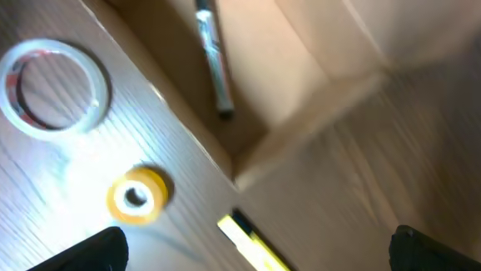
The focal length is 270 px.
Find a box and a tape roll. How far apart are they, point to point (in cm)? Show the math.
Box: at (313, 51), depth ≈ 26.6 cm
Tape roll: at (37, 47), depth ≈ 24.7 cm
Offset across the image ≈ 25.9 cm
Depth offset = 26.6 - 24.7 = 1.9 cm
Straight-line distance = sqrt(offset across the image^2 + depth offset^2) = sqrt(25.9^2 + 1.9^2) = 26.0 cm
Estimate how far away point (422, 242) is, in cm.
7.8
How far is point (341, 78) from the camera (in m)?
0.251
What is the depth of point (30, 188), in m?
0.273
